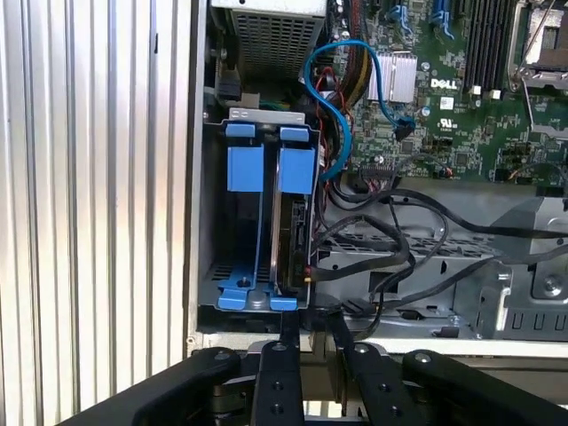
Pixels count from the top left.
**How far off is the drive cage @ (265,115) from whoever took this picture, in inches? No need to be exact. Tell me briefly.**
8 in or so.

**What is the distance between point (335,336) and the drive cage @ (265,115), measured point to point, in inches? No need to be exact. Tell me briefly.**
Best guess: 5 in.

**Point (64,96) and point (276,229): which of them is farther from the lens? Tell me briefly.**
Point (64,96) is the more distant one.

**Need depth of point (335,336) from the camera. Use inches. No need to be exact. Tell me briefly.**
Maybe 5 in.

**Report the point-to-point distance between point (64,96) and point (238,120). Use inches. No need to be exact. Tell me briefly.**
Best guess: 9 in.

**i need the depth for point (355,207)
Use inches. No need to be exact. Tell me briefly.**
The camera is 14 in from point (355,207).

